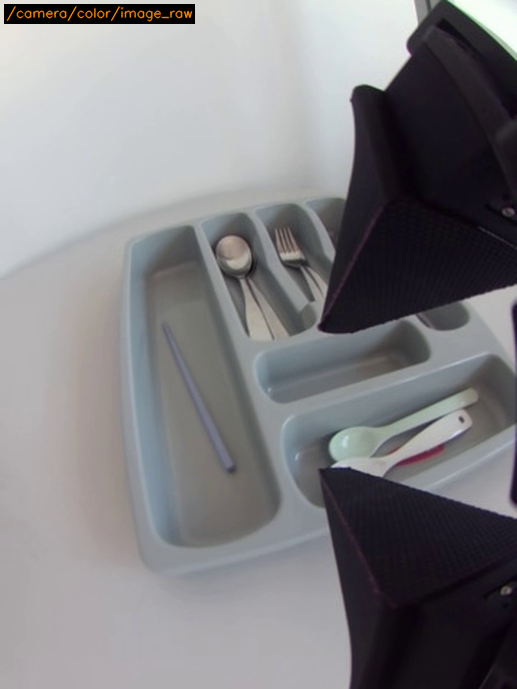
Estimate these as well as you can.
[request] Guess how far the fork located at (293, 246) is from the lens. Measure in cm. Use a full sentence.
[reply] The fork located at (293, 246) appears at a camera distance of 38.1 cm.
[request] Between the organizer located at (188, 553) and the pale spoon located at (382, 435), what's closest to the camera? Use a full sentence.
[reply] Depth-wise, of the organizer located at (188, 553) and the pale spoon located at (382, 435), the nearer is the organizer.
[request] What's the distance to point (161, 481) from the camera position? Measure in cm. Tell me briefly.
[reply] Point (161, 481) appears at a camera distance of 18.8 cm.
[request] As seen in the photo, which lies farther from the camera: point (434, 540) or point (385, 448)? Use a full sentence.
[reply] In this photo, of point (434, 540) and point (385, 448), the more distant one is point (385, 448).
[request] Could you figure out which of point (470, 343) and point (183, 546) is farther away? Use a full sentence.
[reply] Measured from the camera, the farther of point (470, 343) and point (183, 546) is point (470, 343).
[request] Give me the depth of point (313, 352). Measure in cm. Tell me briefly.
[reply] Point (313, 352) appears at a camera distance of 22.4 cm.
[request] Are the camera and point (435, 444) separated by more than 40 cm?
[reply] No.
